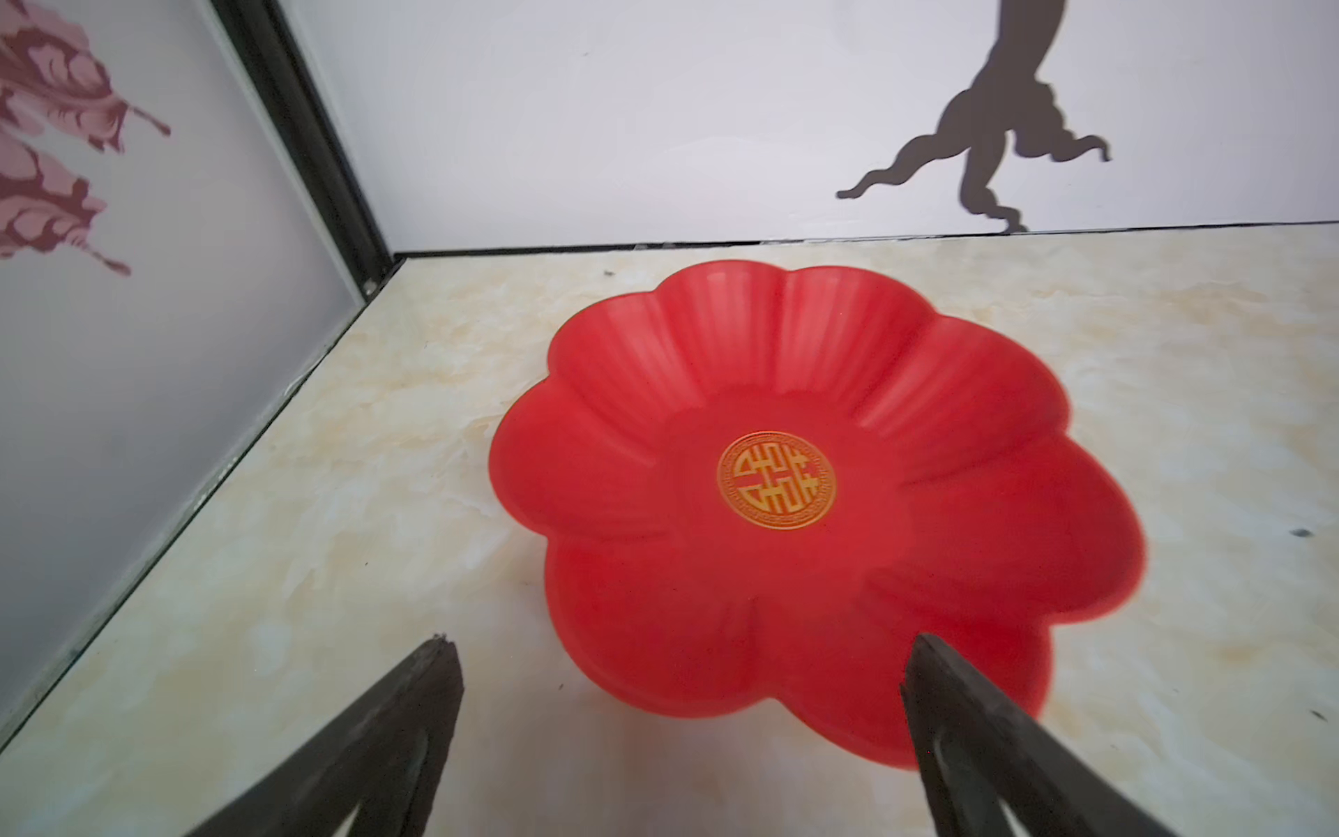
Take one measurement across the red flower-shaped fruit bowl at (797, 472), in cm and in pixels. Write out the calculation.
Real span ~ 23.4 cm
Edges: (496, 433), (1139, 575)
Apparent span = sqrt((1139 - 496)**2 + (575 - 433)**2) = 658 px
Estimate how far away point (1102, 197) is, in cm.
45.1
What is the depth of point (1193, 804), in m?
0.151
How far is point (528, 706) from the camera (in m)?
0.171
